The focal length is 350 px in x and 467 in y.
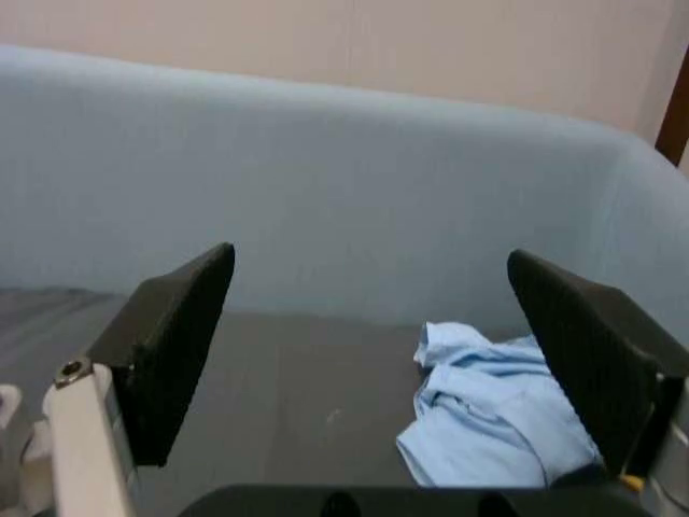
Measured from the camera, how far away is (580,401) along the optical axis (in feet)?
0.310

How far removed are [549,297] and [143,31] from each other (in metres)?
0.763

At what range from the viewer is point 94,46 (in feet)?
2.120

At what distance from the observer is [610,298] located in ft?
0.307

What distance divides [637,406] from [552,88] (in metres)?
0.775

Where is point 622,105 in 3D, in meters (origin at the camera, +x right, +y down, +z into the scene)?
(0.584, -0.242, 0.711)

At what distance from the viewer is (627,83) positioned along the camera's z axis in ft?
2.301

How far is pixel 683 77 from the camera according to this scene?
2.294ft

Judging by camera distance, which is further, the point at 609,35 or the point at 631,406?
the point at 609,35

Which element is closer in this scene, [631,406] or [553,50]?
[631,406]

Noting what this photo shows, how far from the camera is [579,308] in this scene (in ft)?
0.306

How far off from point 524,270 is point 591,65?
0.783 m

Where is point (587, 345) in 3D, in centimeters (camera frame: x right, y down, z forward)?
(6.5, 1.7, 9.1)

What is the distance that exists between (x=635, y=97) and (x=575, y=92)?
0.427 feet

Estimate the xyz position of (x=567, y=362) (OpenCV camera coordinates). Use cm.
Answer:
(6.5, 2.2, 9.9)

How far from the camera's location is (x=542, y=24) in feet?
2.196

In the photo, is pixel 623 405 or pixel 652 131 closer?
pixel 623 405

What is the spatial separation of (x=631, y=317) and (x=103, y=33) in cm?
82.1

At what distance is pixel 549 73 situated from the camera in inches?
27.22

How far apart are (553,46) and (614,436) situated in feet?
2.548

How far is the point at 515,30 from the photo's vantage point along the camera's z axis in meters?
0.670
